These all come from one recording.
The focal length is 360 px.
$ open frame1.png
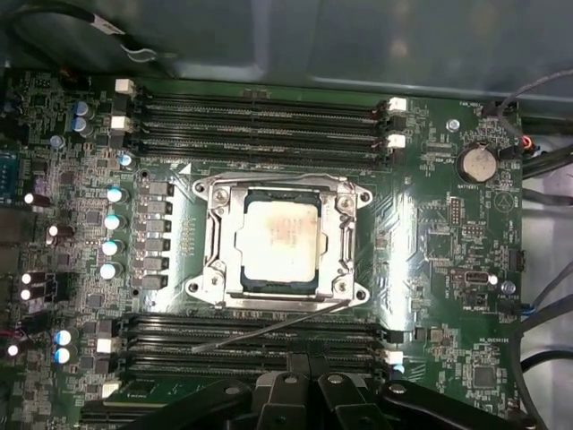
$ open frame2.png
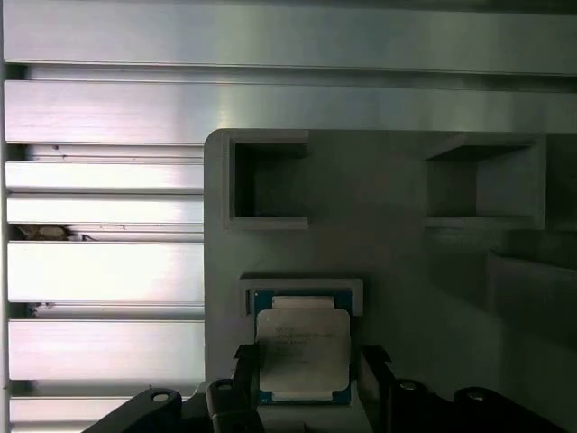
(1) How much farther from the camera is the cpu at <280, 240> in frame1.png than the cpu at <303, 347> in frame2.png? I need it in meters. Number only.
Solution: 0.034
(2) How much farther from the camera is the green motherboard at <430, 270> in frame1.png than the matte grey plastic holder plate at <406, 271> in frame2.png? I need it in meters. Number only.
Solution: 0.031
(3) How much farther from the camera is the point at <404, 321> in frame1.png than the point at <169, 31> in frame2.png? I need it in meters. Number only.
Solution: 0.029
